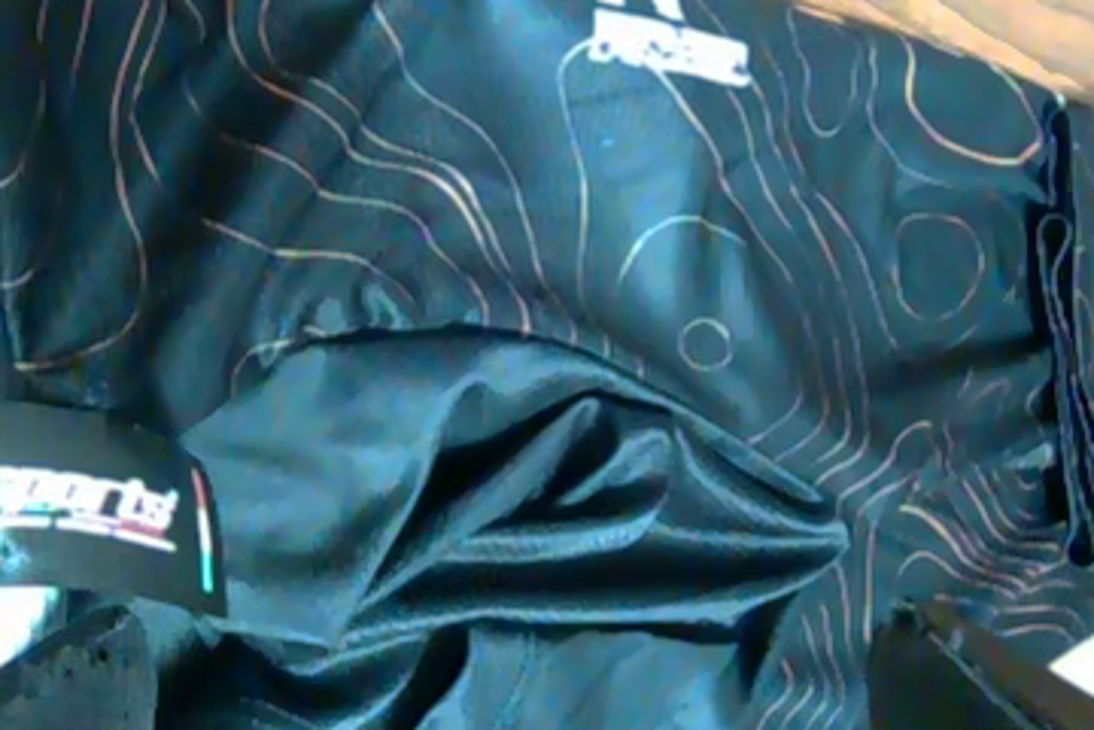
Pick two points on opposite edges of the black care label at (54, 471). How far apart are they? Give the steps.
Actual size ≈ 2.4 cm
Edges: (45, 584), (60, 408)
Size in pixels = sqrt((60 - 45)^2 + (584 - 408)^2) = 177 px
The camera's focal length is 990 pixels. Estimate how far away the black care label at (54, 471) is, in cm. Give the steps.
Depth = focal length * actual size / size in pixels = 990 * 2.4 / 177 = 13.4 cm
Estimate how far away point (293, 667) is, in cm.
16.6
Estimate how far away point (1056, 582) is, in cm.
39.6
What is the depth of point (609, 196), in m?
0.214
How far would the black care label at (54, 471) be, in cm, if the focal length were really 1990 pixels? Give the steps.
Depth = focal length * actual size / size in pixels = 1990 * 2.4 / 177 = 27.0 cm
